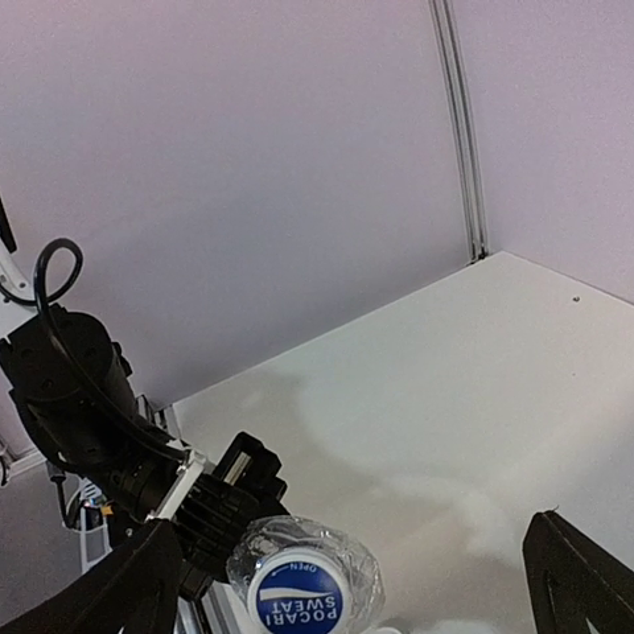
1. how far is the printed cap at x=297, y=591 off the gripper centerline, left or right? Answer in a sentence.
Compared with the fingertips, the printed cap at x=297, y=591 sits off to the side by 1.4 cm to the left.
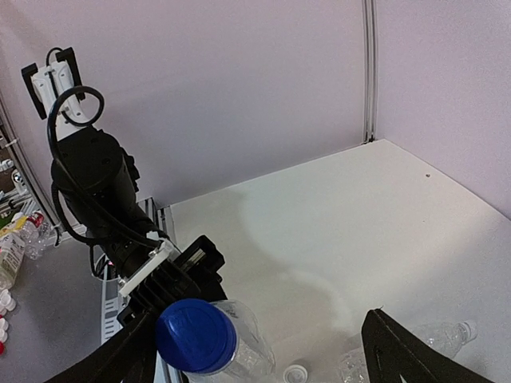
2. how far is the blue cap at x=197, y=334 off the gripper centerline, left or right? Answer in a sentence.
Compared with the fingertips, the blue cap at x=197, y=334 sits off to the side by 2.2 cm to the left.
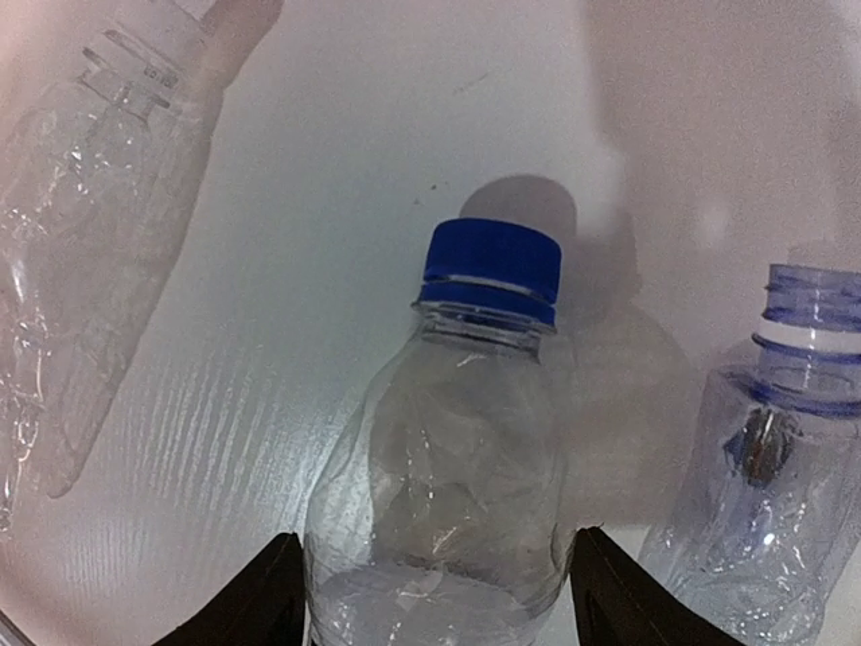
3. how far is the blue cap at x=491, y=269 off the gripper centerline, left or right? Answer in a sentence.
Compared with the fingertips, the blue cap at x=491, y=269 sits off to the side by 1.2 cm to the right.
